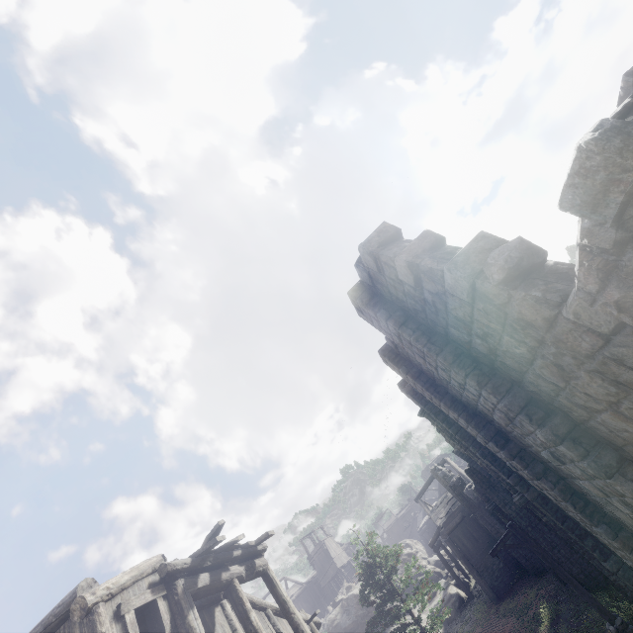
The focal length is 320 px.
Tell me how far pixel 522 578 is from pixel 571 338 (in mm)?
28367

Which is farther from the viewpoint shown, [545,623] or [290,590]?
[290,590]

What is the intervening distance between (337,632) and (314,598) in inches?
792

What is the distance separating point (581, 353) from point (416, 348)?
354 centimetres

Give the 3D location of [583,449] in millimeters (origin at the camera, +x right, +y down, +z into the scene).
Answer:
(4096, 2044, 4863)

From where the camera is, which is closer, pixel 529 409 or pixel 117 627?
pixel 529 409

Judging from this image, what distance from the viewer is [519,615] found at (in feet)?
60.8

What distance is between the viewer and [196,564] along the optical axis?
881 cm

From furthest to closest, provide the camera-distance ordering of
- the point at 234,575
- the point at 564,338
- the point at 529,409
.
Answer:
1. the point at 234,575
2. the point at 529,409
3. the point at 564,338

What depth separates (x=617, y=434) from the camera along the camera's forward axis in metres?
4.31

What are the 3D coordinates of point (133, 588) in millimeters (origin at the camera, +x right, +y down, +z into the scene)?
(-4253, 6316, 7336)

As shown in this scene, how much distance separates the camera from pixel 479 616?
22.7 metres

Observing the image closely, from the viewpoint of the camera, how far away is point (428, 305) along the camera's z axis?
5.73 m

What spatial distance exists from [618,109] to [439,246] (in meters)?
3.43

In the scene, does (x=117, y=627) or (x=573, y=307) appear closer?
(x=573, y=307)

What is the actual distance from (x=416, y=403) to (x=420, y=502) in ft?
68.9

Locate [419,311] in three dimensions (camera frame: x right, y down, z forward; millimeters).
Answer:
(2054, -108, 6289)

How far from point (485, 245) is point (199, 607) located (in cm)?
1400

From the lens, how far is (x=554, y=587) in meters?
17.9

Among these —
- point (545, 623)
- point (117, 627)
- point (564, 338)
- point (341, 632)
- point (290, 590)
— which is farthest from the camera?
point (290, 590)

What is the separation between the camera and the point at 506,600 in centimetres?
2153

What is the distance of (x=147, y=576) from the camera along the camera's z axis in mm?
7867

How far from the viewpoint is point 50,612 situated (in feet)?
21.6
